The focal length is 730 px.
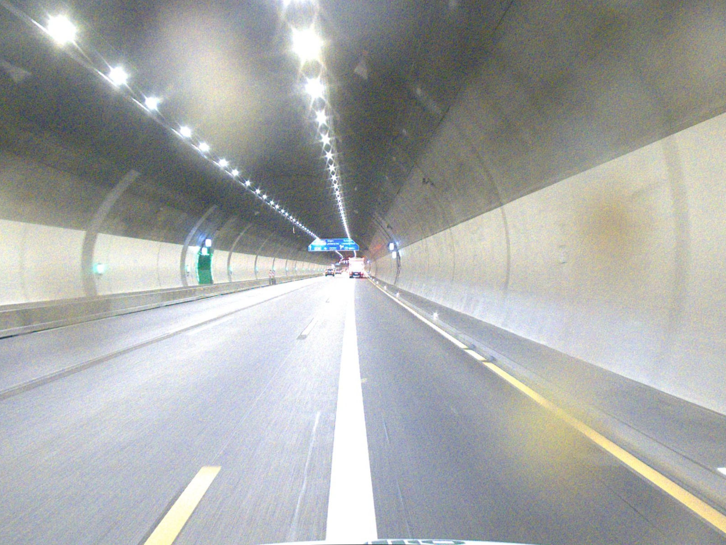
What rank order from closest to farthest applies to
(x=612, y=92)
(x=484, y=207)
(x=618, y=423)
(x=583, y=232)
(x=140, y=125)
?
(x=618, y=423), (x=612, y=92), (x=583, y=232), (x=484, y=207), (x=140, y=125)

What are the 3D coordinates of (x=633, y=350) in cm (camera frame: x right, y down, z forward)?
(375, 103, 1013)

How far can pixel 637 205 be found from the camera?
10.4 meters

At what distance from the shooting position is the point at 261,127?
36.4 m

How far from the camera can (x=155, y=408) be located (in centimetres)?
796

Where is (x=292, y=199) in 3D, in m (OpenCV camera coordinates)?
(-6.88, -6.81, 71.59)

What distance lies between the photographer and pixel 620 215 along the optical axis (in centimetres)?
1113

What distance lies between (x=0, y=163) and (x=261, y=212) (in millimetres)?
48487

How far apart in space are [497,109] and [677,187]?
6.38 metres

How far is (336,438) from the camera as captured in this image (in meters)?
6.68

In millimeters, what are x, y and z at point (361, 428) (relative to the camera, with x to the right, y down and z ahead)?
(-11, 1434, 7116)

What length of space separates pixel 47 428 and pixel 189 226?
4752 cm

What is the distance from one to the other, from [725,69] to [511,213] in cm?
1076

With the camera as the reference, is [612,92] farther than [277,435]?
Yes

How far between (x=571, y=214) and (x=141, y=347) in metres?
8.41

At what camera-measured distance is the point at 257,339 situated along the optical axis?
51.7 feet

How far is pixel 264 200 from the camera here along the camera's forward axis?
64.7m

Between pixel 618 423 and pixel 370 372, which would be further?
pixel 370 372

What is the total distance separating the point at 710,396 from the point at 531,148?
307 inches

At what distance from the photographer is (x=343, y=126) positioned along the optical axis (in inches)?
1230

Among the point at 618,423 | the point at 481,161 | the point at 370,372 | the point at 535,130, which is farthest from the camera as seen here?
the point at 481,161

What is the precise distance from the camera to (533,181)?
15.4 metres

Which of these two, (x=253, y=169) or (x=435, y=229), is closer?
(x=435, y=229)
